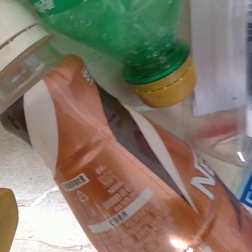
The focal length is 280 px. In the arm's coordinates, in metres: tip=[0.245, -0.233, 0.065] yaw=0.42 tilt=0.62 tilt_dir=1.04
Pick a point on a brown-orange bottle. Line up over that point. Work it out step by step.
Brown-orange bottle: at (146, 192)
Where the gripper would land: (138, 198)
Error right in the image ≈ 0.001 m
Error up in the image ≈ 0.003 m
Image right, in the arm's axes = (cos(yaw), sin(yaw)) = (cos(0.42), sin(0.42)) = (0.913, 0.408)
Image up, in the arm's axes = (-sin(yaw), cos(yaw)) = (-0.408, 0.913)
Move = error right * image right + error up * image up = 0.001 * (0.913, 0.408) + 0.003 * (-0.408, 0.913) = (0.000, 0.003) m
Goal = tip + move = (0.245, -0.233) + (0.000, 0.003) = (0.245, -0.230) m
Distance to move = sqrt(0.000^2 + 0.003^2) = 0.003 m
Lined up before moving (within 0.02 m)? 0.003 < 0.02, so yes
